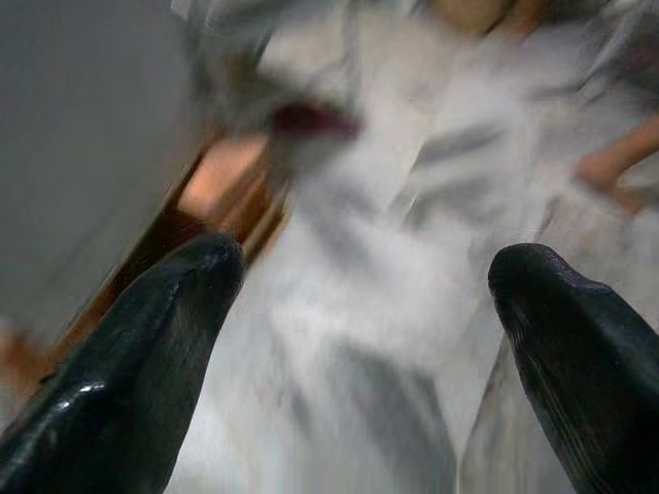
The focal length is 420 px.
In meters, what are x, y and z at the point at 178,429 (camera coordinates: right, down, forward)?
(-0.027, 0.033, 0.073)

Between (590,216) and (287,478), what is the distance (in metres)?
0.929

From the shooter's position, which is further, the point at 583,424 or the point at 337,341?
the point at 337,341

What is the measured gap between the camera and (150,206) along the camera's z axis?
66.0cm

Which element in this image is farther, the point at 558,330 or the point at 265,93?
the point at 265,93

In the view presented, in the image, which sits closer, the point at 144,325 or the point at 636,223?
the point at 144,325

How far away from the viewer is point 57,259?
1.652 feet

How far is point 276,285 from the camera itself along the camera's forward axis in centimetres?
84.7

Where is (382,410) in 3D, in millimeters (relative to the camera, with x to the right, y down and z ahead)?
(94, 298, 737)

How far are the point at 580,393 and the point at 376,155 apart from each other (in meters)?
1.052

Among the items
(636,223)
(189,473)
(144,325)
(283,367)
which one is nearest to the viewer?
(144,325)

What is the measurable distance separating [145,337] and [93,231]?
563 millimetres

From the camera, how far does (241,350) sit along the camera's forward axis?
30.24 inches

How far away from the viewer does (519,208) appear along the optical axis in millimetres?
1032

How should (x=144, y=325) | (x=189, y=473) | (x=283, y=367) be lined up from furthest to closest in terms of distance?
(x=283, y=367)
(x=189, y=473)
(x=144, y=325)

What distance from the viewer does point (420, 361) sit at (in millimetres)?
794

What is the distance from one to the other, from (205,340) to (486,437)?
0.785 meters

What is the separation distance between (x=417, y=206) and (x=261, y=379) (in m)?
0.533

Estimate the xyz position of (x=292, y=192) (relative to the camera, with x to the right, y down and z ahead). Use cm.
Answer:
(-8.7, -11.5, 98.7)

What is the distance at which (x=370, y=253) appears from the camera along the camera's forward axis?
35.76 inches

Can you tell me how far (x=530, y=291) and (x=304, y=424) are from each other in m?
0.697

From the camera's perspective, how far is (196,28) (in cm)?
62.8

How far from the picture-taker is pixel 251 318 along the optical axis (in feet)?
2.639
